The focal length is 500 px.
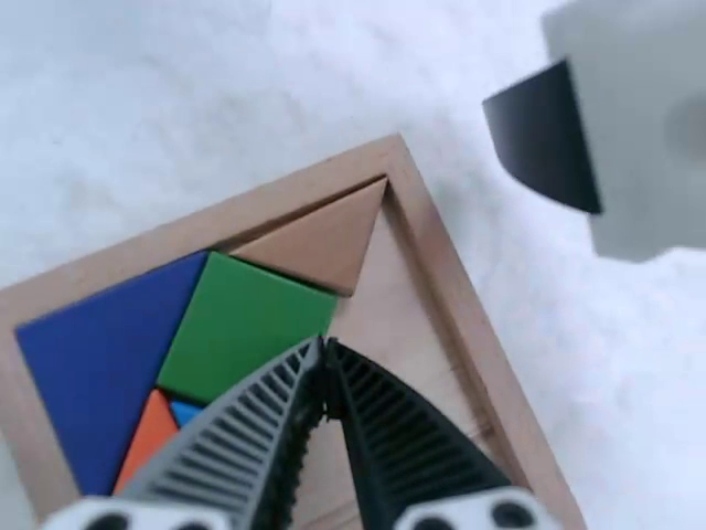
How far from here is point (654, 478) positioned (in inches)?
5.79

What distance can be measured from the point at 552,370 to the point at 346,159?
0.286 ft

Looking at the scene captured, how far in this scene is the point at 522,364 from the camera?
0.486 feet

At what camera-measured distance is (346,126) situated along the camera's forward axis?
0.155 m

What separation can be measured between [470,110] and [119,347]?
12.5 cm

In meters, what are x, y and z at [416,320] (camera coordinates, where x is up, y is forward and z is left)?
(-0.015, 0.146, -0.018)

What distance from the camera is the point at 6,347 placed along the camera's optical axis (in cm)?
12.5

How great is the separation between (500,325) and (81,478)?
0.387ft

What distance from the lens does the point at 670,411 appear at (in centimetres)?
15.1

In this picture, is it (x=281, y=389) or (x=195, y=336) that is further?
(x=195, y=336)

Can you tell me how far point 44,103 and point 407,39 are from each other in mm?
111

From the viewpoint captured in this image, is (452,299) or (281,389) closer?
(281,389)

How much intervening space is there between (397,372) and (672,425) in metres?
0.086

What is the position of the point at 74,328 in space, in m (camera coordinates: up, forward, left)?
(-0.015, 0.125, 0.070)

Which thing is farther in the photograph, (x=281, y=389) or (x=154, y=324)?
(x=154, y=324)

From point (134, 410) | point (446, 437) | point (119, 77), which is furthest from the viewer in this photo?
point (119, 77)

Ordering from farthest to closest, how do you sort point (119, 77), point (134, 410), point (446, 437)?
point (119, 77) > point (134, 410) > point (446, 437)

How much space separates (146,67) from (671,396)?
187 mm

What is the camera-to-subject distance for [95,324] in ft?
0.413

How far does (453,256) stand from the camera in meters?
0.144

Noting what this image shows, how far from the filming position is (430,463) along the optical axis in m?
0.087

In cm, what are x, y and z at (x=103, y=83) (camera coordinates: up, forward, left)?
(5.5, 14.7, 7.4)

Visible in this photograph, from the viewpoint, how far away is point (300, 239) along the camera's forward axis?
137 millimetres
